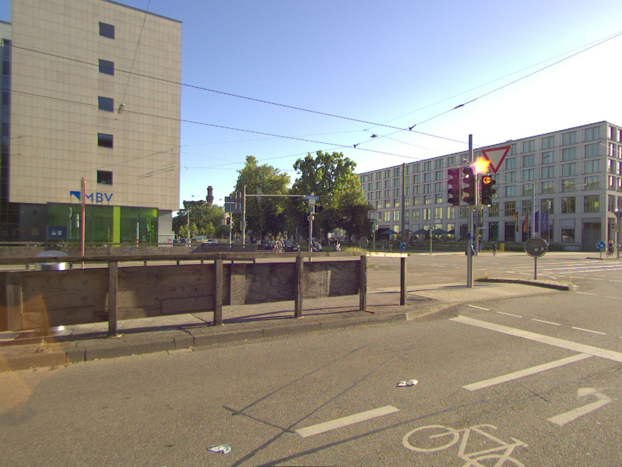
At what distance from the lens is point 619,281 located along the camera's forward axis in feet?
45.3

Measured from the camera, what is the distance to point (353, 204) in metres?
60.2

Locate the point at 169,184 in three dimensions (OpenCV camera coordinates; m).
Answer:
(-14.34, -4.75, 38.22)

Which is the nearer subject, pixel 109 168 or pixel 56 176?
pixel 56 176

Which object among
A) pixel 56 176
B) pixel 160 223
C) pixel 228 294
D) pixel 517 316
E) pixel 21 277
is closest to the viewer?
pixel 21 277

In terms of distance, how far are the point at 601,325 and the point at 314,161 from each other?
208ft

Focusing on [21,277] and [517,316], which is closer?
[21,277]

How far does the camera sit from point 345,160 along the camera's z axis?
68.8m

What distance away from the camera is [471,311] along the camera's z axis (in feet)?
25.5

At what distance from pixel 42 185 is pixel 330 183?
145ft

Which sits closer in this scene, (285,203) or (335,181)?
(335,181)

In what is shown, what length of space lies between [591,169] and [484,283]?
78639mm

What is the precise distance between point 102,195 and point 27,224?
20.9ft

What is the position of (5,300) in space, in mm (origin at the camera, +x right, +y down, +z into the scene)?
(-3593, 753, 4358)

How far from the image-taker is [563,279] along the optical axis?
44.5ft

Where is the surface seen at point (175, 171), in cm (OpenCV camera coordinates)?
(-1386, -612, 3852)

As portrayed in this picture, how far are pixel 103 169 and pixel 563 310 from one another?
134ft

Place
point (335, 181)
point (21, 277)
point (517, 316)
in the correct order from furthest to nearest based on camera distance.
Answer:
point (335, 181) → point (517, 316) → point (21, 277)

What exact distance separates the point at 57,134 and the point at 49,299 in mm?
35551

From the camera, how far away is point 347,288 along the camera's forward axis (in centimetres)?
715

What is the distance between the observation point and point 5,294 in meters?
4.37

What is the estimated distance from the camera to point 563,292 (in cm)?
1074

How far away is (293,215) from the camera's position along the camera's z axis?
2858 inches
